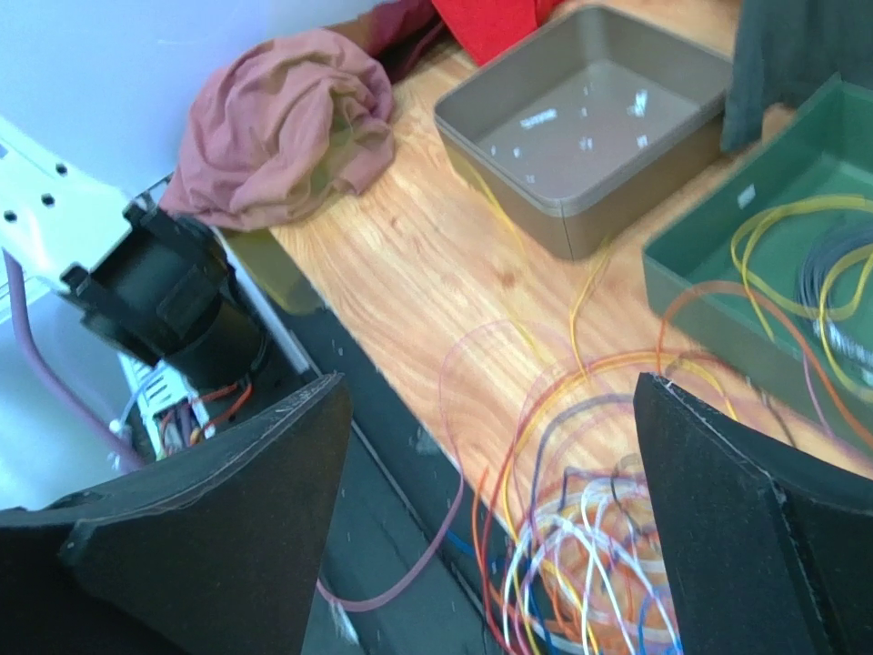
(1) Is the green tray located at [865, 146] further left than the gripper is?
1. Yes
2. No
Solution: 2
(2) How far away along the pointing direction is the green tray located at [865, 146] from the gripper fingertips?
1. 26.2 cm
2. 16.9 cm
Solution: 1
